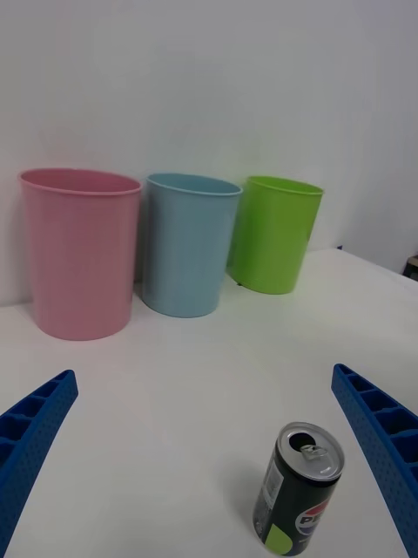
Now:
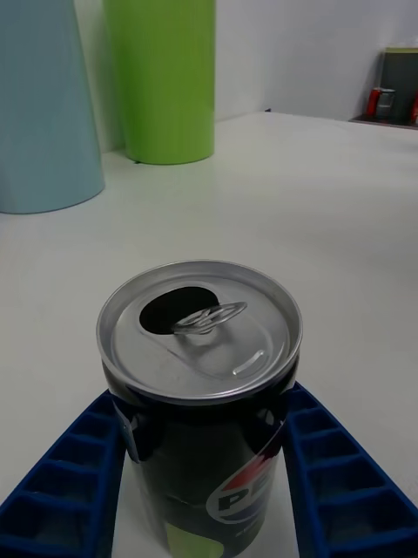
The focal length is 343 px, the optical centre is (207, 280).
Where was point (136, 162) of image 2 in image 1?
[238, 284]
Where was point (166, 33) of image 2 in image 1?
[285, 217]
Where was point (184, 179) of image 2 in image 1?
[273, 310]
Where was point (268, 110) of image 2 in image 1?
[340, 247]
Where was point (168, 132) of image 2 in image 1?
[268, 272]
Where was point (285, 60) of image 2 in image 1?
[362, 213]
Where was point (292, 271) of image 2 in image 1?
[342, 410]
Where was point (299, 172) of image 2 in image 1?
[358, 323]
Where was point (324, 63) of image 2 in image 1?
[395, 215]
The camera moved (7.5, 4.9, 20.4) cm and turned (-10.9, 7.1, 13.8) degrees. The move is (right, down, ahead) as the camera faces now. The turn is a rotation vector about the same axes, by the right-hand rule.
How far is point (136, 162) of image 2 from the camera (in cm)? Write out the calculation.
Match in image 1: (238, 284)
Lens distortion: small
Corrected for the turn = (238, 284) rotated by (10.9, -7.1, -13.8) degrees = (188, 216)
Disparity in y = 216 - 162 = 54 px
Pixels from centre = 216 - 280 = -64 px
Depth = (focal length * move down - pixels from centre * move ahead) / disparity = (343 * 4.9 - (-64) * 20.4) / 54 = (1680.7 - (-1305.6)) / 54 = 2986.3 / 54 = 55.3 cm
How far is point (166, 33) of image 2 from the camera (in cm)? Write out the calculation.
Match in image 1: (285, 217)
Lens distortion: small
Corrected for the turn = (285, 217) rotated by (10.9, -7.1, -13.8) degrees = (219, 136)
Disparity in y = 136 - 33 = 103 px
Pixels from centre = 136 - 280 = -144 px
Depth = (focal length * move down - pixels from centre * move ahead) / disparity = (343 * 4.9 - (-144) * 20.4) / 103 = (1680.7 - (-2937.6)) / 103 = 4618.3 / 103 = 44.8 cm
